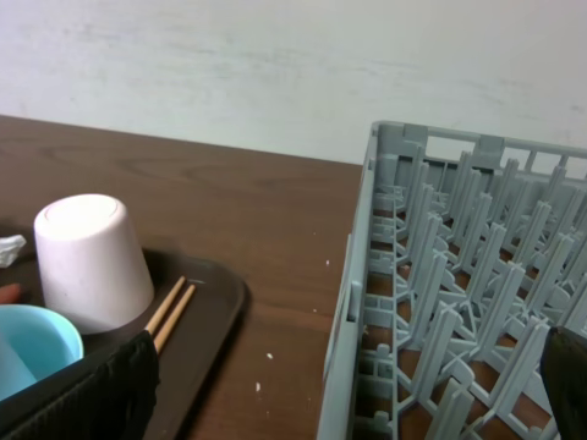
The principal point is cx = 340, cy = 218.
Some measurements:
(1) Please provide the camera-relative position of the white cup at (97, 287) as an (x, y, z) triple in inches, using the convention x right, y down, z forward.
Solution: [-6.7, 1.9, 10.8]
